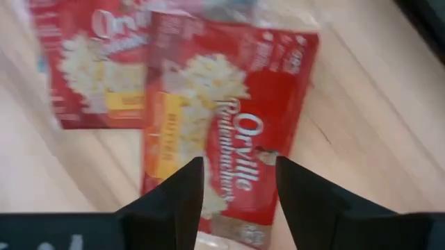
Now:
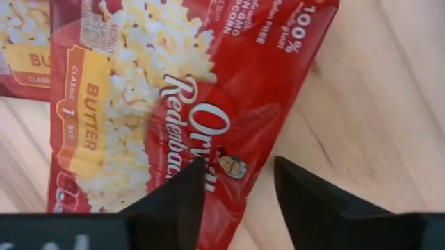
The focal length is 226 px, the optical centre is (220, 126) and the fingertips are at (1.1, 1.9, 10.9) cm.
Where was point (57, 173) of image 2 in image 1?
[146, 180]
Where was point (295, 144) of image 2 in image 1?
[308, 138]
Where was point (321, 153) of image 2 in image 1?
[327, 142]
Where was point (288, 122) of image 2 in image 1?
[301, 122]
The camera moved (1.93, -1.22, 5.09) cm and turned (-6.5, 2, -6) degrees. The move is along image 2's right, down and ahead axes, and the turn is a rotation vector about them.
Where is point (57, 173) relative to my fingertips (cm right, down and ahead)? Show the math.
Match in image 1: (146, 180)
Lens distortion: small
Corrected for the turn = (146, 180) rotated by (6.5, -2, 6) degrees = (135, 146)
Shift in x = 135 - 57 = 78 px
Pixels from centre = 135 - 220 = -85 px
Depth = (focal length · move right - pixels from centre · move ahead) / shift = (226 · 1.93 - (-85) · 5.09) / 78 = (436.18 - (-432.65)) / 78 = 868.83 / 78 = 11.1 cm
Right of the camera = (x - centre x) · depth / focal length = (57 - 220) · 11.1 / 226 = -8.0 cm
Down from the camera = (y - centre y) · depth / focal length = (173 - 126) · 11.1 / 226 = 2.3 cm
From the fingertips = (right, down, depth) - fingertips = (-8.0, 2.3, 11.1) - (1.1, 1.9, 10.9) = (-9.1, 0.4, 0.2) cm
Between the fingers? no
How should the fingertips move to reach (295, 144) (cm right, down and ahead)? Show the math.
Match in image 1: (308, 138)
Lens distortion: small
Corrected for the turn = (308, 138) rotated by (6.5, -2, 6) degrees = (299, 121)
Shift in y = 121 - 144 = -23 px
Pixels from centre = 121 - 126 = -5 px
Depth = (focal length · move down - pixels from centre · move ahead) / shift = (226 · (-1.22) - (-5) · 5.09) / (-23) = (-275.72 - (-25.45)) / (-23) = -250.27 / (-23) = 10.9 cm
Right of the camera = (x - centre x) · depth / focal length = (295 - 220) · 10.9 / 226 = 3.6 cm
Down from the camera = (y - centre y) · depth / focal length = (144 - 126) · 10.9 / 226 = 0.9 cm
From the fingertips = (right, down, depth) - fingertips = (3.6, 0.9, 10.9) - (1.1, 1.9, 10.9) = (2.5, -1.0, 0.0) cm
Between the fingers? maybe
